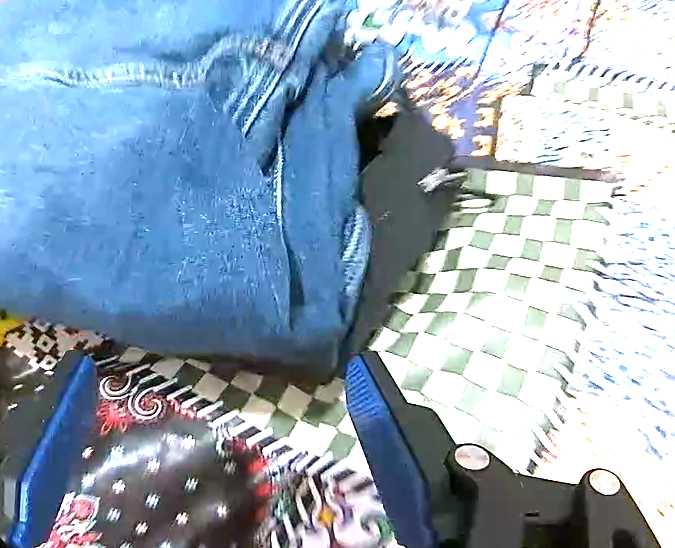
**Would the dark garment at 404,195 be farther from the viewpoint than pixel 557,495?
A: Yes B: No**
A

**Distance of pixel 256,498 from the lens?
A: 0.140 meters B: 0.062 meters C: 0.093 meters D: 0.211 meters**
D

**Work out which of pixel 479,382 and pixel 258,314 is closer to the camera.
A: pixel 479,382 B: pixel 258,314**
B

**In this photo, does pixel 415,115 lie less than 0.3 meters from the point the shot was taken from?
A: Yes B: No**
A

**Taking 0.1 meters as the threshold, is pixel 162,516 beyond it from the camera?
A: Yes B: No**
A

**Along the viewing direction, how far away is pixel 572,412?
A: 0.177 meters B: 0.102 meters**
A

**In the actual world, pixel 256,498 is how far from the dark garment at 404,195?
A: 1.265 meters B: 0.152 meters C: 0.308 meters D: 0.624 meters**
B

